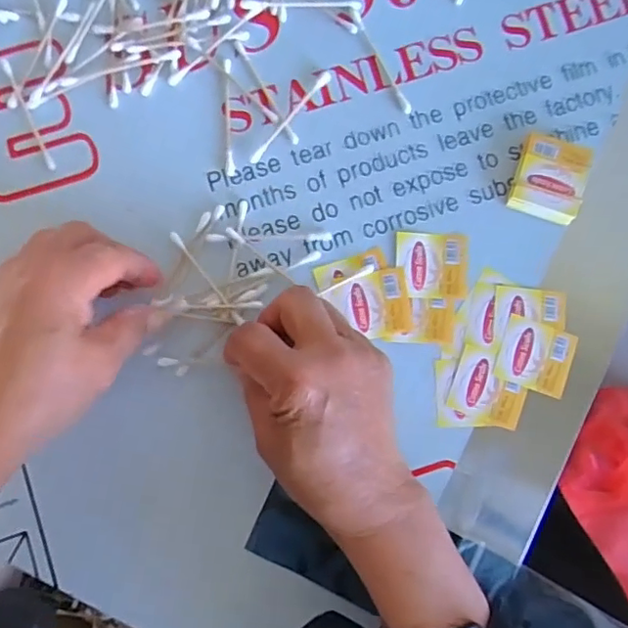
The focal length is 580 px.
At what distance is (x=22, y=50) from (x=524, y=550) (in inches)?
16.41

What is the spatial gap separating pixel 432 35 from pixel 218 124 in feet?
0.477

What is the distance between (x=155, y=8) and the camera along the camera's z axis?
0.356 metres

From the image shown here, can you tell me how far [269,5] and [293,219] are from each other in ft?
0.437

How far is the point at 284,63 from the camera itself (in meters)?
0.357

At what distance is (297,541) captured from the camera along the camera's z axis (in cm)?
33.0

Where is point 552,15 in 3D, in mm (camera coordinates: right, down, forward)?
(151, -189, 366)

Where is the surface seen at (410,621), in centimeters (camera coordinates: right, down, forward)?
(4.4, 13.9, 26.2)

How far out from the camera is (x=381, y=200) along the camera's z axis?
351 mm

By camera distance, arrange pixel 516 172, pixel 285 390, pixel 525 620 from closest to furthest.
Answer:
pixel 285 390 < pixel 525 620 < pixel 516 172

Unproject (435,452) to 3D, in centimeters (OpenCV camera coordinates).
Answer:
(7.2, 8.1, 34.0)

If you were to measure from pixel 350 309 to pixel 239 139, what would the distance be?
123 millimetres

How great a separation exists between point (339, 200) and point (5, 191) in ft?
0.653

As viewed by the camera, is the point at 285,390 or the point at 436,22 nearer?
the point at 285,390

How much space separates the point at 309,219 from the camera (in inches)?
13.72

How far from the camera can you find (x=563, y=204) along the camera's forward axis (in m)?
0.346

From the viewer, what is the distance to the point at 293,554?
0.329m

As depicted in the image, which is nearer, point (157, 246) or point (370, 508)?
point (370, 508)

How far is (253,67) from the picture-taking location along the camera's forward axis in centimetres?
35.4

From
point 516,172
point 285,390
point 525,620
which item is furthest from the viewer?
point 516,172

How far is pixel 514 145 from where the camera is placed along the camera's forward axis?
0.358m

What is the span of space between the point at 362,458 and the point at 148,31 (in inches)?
11.05

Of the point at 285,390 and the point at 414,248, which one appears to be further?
the point at 414,248
